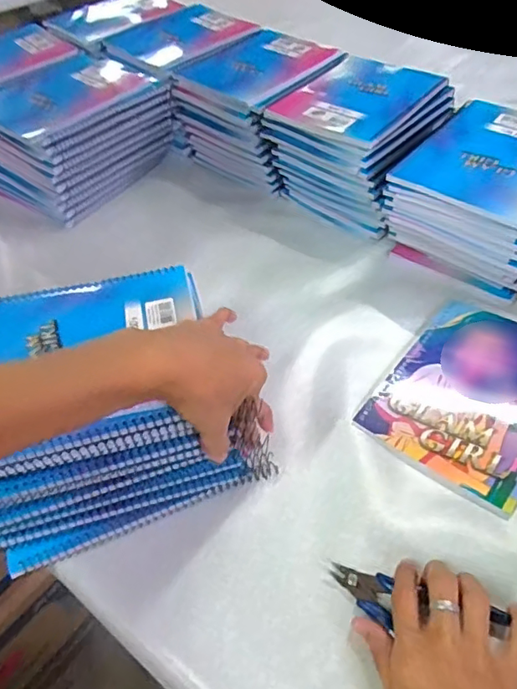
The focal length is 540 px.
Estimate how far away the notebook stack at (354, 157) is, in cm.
71.0
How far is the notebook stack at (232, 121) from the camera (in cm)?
78.2
